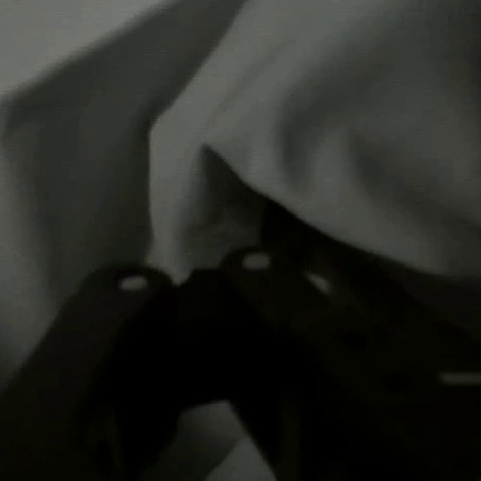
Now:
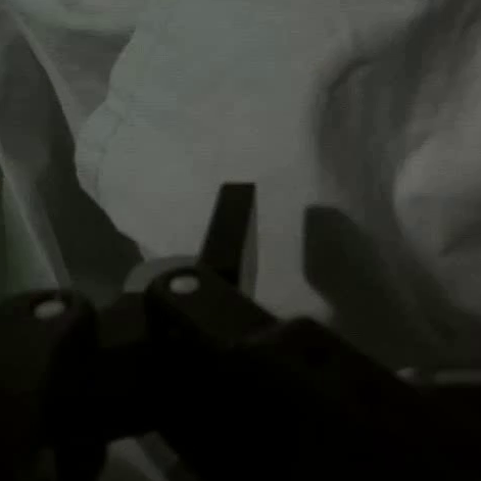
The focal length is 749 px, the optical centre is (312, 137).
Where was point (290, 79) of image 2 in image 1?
moved
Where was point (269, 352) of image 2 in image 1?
on the gripper
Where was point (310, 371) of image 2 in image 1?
on the gripper
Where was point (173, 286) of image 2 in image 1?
on the gripper
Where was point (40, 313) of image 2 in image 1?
on the gripper
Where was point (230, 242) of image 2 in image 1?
on the gripper
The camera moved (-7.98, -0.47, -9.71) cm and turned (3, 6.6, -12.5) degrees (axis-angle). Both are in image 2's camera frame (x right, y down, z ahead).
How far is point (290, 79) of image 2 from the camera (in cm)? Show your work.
Same point in image 1: it moved, so can't triangulate
Estimated depth: about 19.0 cm
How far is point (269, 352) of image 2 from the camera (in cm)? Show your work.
Same point in image 1: it moves with the camera, so can't triangulate
Estimated depth: about 9.2 cm
